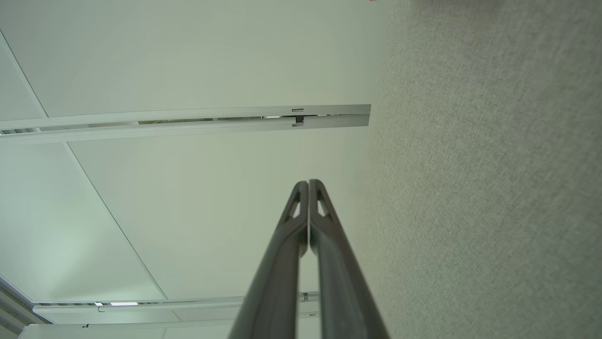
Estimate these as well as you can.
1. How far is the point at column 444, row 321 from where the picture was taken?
20.1 centimetres.
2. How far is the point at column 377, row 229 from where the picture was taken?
35.7 centimetres.
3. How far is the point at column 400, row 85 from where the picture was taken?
26.6 centimetres.
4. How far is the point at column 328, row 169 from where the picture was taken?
84.5 centimetres.
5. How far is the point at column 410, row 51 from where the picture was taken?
24.4 centimetres.
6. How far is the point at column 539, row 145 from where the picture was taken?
11.7 centimetres.
